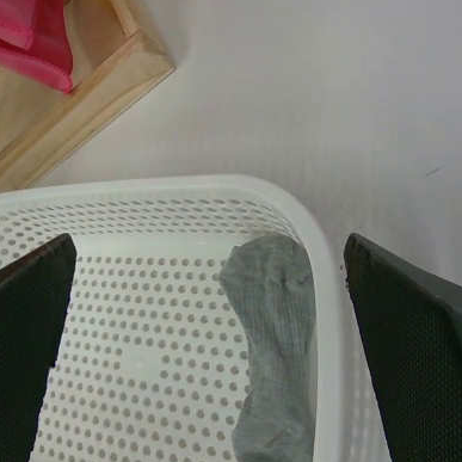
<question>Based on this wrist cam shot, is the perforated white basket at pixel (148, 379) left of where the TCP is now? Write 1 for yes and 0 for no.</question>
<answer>1</answer>
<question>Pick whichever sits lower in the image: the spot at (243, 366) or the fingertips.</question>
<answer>the spot at (243, 366)</answer>
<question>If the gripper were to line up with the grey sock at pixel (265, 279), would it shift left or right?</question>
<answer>right</answer>
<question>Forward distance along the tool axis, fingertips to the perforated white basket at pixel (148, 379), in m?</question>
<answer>0.035 m</answer>
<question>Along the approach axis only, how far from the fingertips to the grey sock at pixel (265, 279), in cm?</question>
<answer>6.9 cm</answer>
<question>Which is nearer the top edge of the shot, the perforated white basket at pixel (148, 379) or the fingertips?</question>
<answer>the fingertips</answer>
